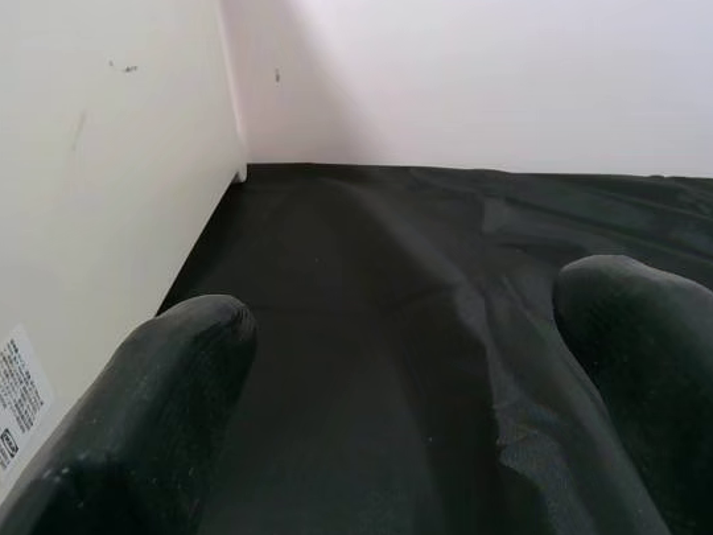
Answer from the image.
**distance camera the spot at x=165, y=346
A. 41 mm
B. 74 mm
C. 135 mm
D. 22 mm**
B

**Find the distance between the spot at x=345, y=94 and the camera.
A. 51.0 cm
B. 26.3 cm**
A

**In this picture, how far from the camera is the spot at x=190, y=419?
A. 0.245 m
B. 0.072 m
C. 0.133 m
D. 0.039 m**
B

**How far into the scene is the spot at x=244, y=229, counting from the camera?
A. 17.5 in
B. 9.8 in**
A

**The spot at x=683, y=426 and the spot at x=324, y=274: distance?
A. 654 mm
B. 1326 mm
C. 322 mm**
C

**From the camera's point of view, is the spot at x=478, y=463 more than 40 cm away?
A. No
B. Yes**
A

